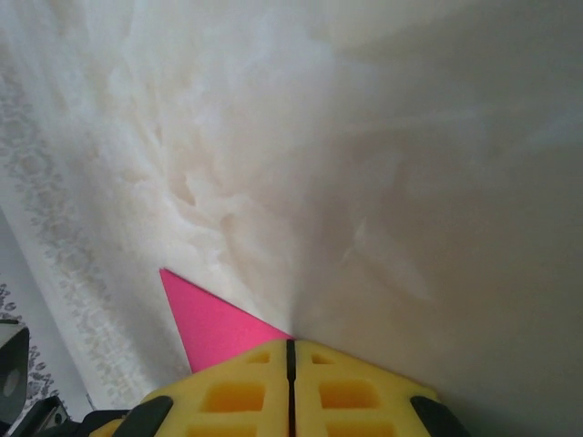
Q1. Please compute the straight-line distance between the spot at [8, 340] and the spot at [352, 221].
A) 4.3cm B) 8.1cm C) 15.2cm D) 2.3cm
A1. C)

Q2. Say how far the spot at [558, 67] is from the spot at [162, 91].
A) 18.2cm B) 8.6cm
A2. B)

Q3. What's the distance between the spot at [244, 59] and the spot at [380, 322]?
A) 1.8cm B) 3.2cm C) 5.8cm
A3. C)

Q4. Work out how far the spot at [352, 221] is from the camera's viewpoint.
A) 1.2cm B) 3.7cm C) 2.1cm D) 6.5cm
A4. D)

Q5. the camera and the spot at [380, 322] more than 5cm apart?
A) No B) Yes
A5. B)

